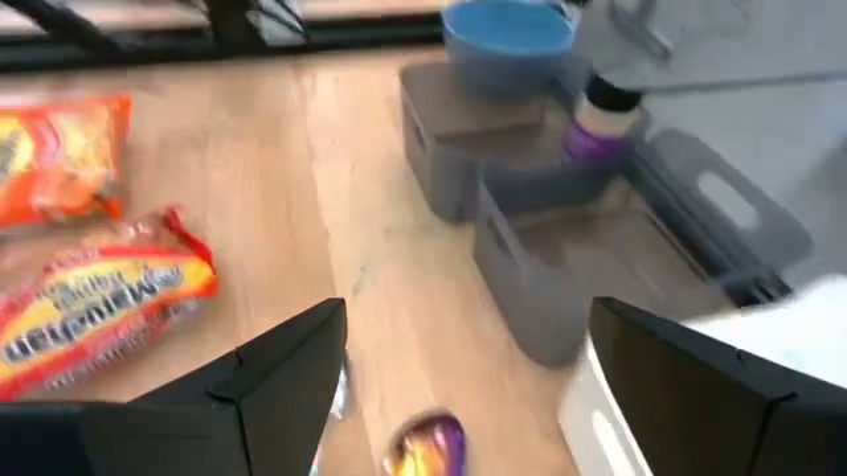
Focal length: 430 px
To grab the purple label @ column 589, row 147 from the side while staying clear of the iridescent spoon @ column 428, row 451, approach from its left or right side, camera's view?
Right.
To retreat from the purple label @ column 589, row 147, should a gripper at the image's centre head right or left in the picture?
Left.
